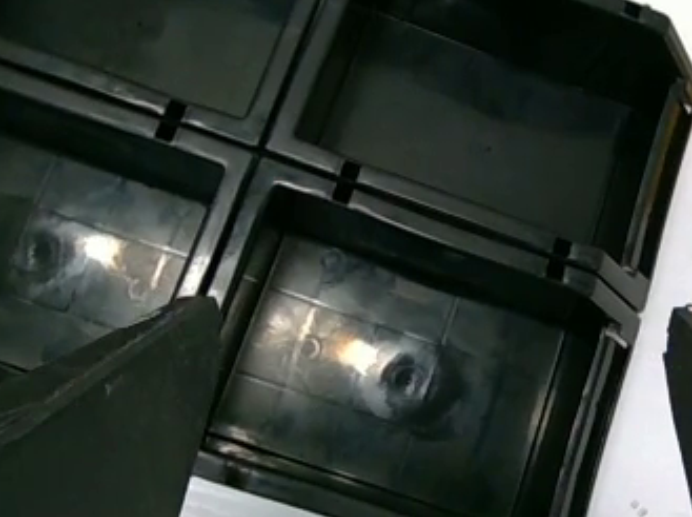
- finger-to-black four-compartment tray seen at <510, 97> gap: 289 millimetres
